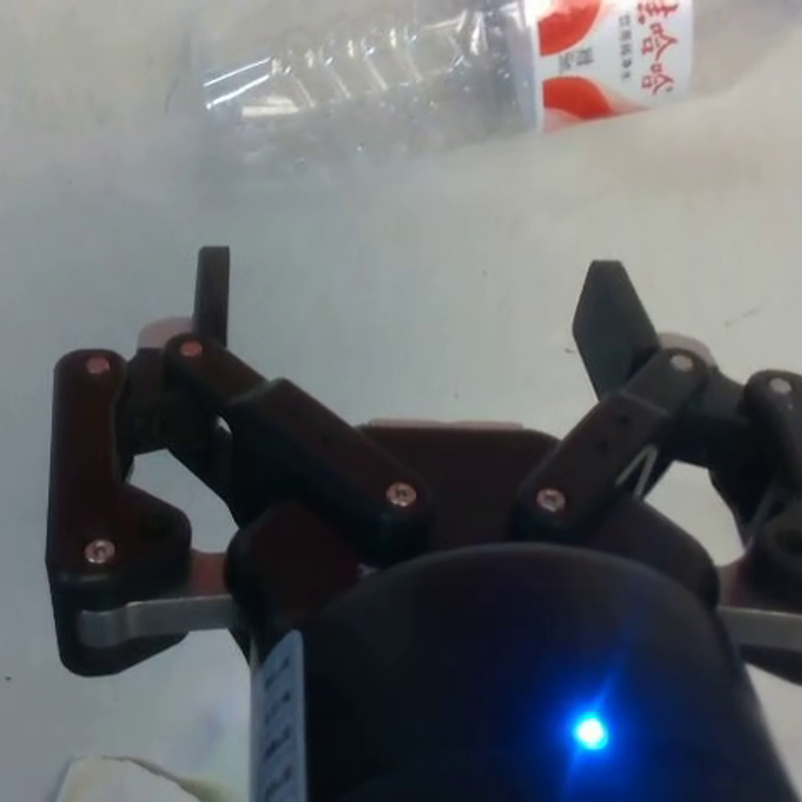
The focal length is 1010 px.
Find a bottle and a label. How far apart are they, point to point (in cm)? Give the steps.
Bottle: pixel (336, 79), depth ≈ 38.2 cm
Label: pixel (610, 57), depth ≈ 31.6 cm
Offset in the image plane ≈ 8.3 cm
Depth offset = 38.2 - 31.6 = 6.6 cm
Straight-line distance = √(offset in the image plane² + depth offset²) = √(8.3² + 6.6²) = 10.6 cm
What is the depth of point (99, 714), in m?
0.638
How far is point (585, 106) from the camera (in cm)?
32.8
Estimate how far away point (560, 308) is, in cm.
44.5
